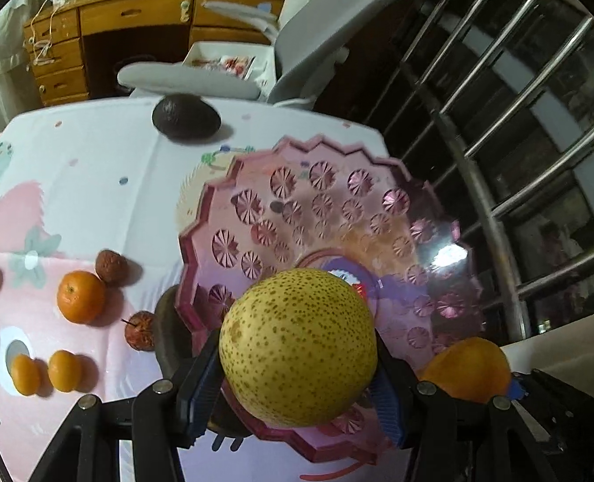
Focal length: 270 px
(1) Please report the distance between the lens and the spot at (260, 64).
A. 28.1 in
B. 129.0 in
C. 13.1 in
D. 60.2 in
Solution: A
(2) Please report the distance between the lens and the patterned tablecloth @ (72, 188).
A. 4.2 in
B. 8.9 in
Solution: B
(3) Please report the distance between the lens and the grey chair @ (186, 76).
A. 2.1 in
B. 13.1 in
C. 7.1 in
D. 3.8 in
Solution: B
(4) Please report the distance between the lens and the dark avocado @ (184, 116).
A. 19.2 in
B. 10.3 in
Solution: B
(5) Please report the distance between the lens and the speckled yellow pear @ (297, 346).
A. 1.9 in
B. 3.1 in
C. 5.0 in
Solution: B
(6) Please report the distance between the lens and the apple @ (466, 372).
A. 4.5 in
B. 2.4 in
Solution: A
